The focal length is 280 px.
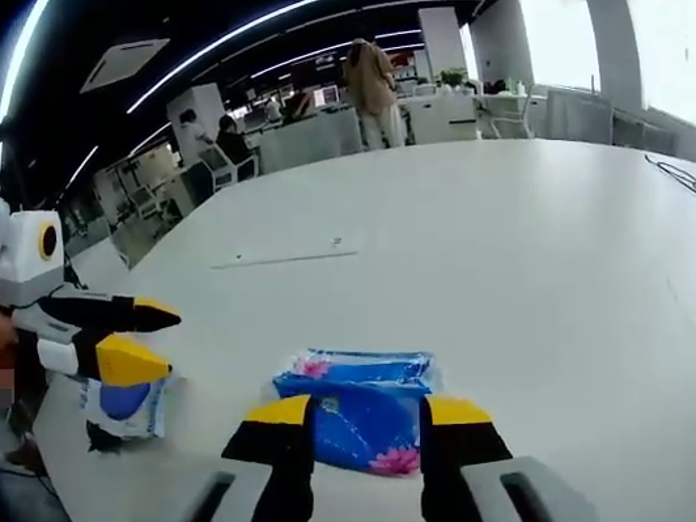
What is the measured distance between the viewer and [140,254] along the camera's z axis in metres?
3.332

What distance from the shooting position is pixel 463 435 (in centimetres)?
6.5

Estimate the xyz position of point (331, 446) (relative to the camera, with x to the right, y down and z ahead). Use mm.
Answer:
(-14, 140, 175)

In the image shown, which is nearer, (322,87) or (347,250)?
(347,250)

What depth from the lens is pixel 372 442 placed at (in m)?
0.173

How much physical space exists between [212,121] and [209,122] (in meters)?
0.074

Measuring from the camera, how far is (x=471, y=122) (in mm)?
4336

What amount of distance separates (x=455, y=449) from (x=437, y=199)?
1.575 feet

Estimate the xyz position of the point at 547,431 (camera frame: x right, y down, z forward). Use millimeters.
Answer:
(153, 130, 140)

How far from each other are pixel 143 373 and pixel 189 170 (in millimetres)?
3959

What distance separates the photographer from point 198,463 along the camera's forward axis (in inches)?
7.29

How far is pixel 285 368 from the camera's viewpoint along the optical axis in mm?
268

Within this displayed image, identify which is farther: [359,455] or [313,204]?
[313,204]

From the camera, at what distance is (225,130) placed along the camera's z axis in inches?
105.90

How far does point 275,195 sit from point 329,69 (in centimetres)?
282.9

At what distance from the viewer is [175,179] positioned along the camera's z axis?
11.831ft

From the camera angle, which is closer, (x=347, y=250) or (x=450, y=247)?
(x=450, y=247)
